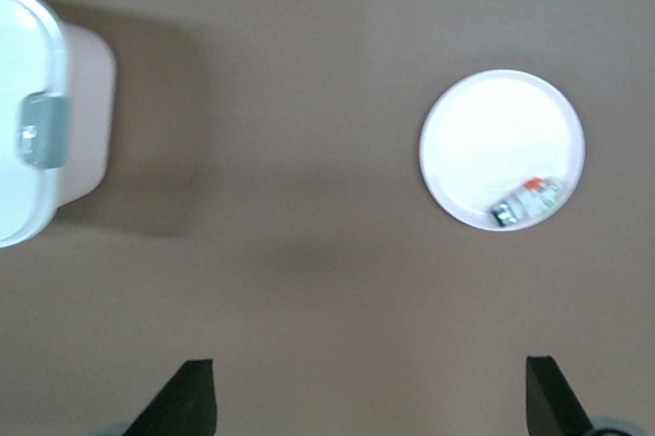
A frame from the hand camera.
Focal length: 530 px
The plate @ (x=501, y=131) is approximately 18.9cm in width.
